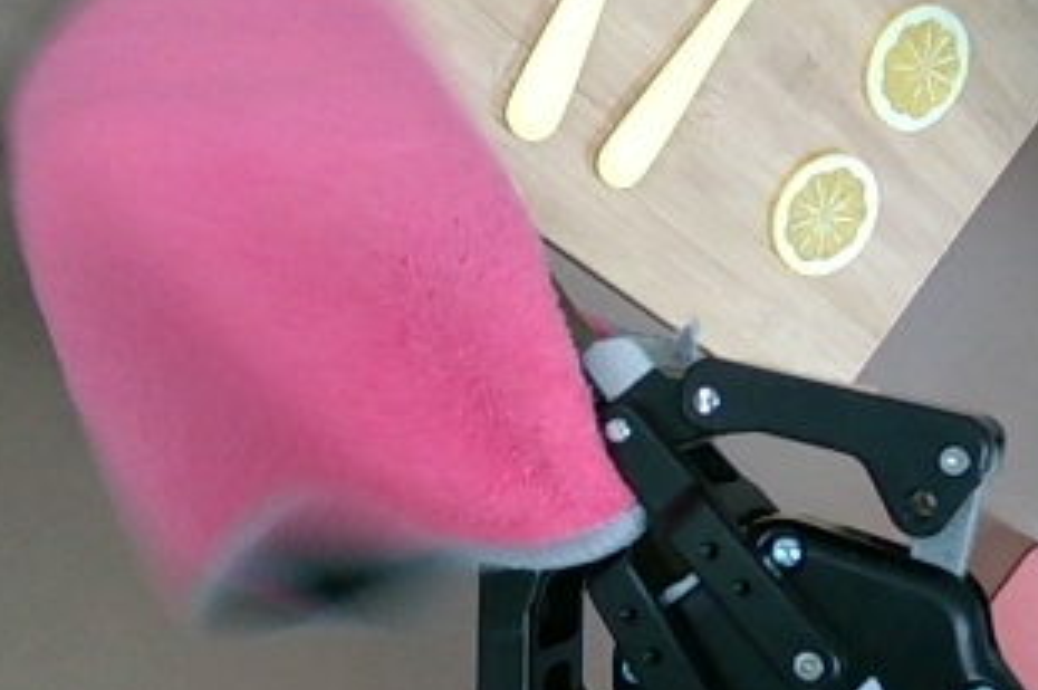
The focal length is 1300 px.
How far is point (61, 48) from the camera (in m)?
0.36
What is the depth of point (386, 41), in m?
0.30
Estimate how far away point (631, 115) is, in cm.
53.2
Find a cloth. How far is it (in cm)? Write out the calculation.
Position in the image: (292, 286)
Opposite edges: (66, 375), (525, 207)
Apparent span = sqrt((525 - 66)**2 + (375 - 207)**2) = 489 px
Actual span ~ 9.6 cm
Depth = focal length * actual span / apparent span = 1300 * 9.6 / 489 = 25.5 cm
